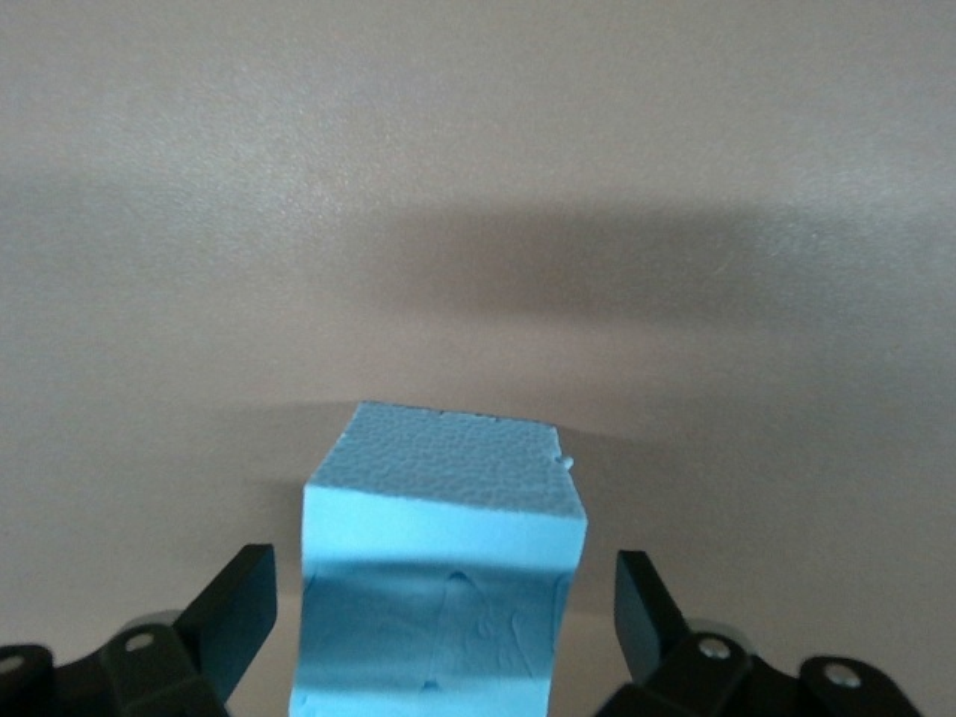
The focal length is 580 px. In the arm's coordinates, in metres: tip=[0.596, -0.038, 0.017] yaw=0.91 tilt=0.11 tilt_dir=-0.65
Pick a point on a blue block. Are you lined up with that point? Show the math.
Blue block: pixel (439, 598)
Where the gripper would land: (446, 583)
Offset right in the picture ≈ 0.001 m
Offset up in the picture ≈ 0.018 m, after correcting for the viewing angle (in raw pixels, the point is below the landing spot)
Picture right, in the arm's axes = (cos(yaw), sin(yaw)) = (cos(0.91), sin(0.91)) = (0.614, 0.790)
Picture up, in the arm's axes = (-sin(yaw), cos(yaw)) = (-0.790, 0.614)
Move = offset right × picture right + offset up × picture up = 0.001 × (0.614, 0.790) + 0.018 × (-0.790, 0.614) = (-0.014, 0.012) m
New position = tip + move = (0.596, -0.038) + (-0.014, 0.012) = (0.582, -0.026) m
Distance to move = √((-0.014)² + 0.012²) = 0.018 m
Lined up (within 0.02 m)? 0.018 < 0.02, so yes
